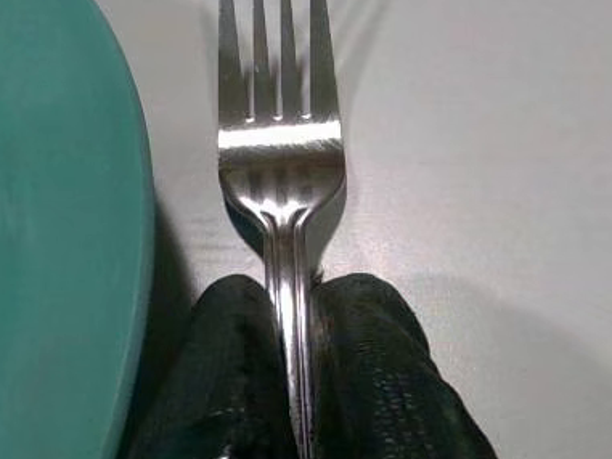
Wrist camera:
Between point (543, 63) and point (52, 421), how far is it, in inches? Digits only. 4.2
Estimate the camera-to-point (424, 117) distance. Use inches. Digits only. 4.9
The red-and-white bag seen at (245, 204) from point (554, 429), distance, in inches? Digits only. no red-and-white bag in this image
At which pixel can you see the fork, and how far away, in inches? (281, 119), 4.4 inches
